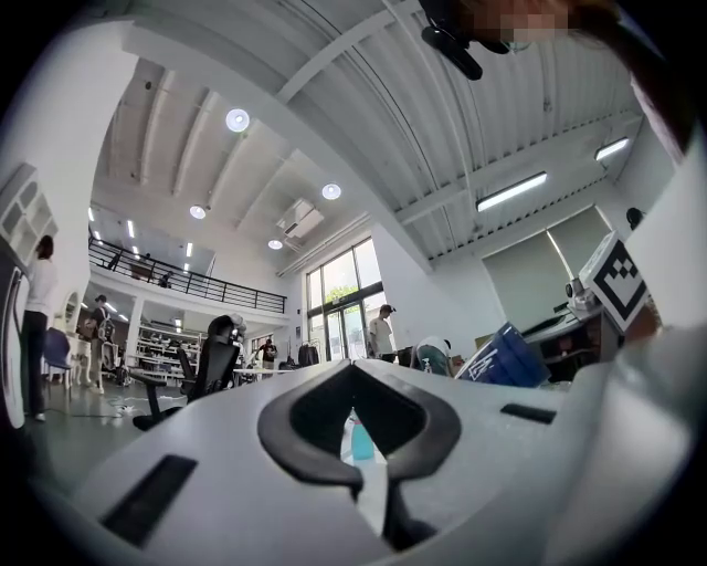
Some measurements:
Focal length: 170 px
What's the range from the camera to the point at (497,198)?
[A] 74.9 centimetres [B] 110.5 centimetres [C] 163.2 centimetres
[C] 163.2 centimetres
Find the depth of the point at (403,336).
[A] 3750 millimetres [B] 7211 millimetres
[A] 3750 millimetres
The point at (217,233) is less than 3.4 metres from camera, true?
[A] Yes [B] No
[B] No
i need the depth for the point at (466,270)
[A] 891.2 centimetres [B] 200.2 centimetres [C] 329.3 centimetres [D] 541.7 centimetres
[C] 329.3 centimetres
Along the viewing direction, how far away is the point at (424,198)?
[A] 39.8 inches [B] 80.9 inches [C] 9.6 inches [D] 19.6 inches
[B] 80.9 inches
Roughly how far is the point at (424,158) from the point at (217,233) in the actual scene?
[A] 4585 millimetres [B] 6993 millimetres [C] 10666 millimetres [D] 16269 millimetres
[B] 6993 millimetres
